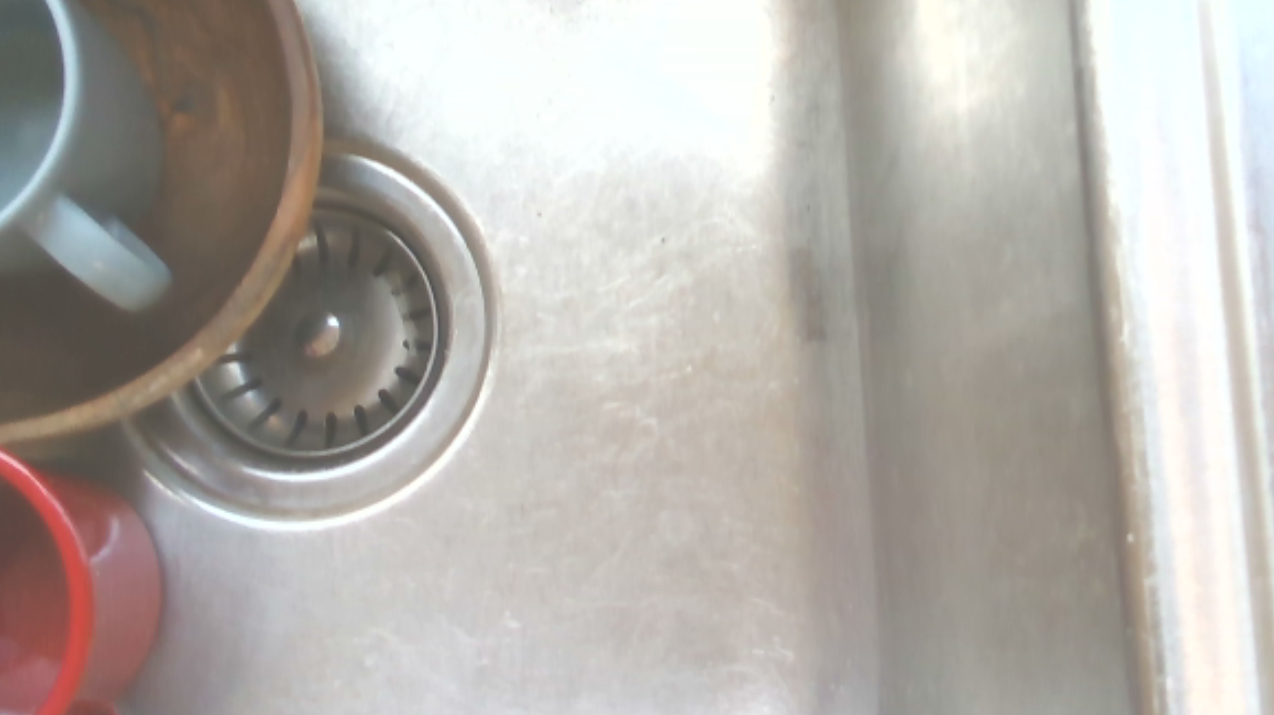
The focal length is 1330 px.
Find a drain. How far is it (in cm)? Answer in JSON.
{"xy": [333, 368], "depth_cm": 40.8}
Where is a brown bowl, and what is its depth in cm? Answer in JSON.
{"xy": [34, 361], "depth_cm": 38.9}
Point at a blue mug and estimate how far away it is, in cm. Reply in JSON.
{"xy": [40, 53], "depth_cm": 38.9}
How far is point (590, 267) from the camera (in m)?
0.41
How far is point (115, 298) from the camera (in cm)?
34.3
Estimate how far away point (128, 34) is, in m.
0.39
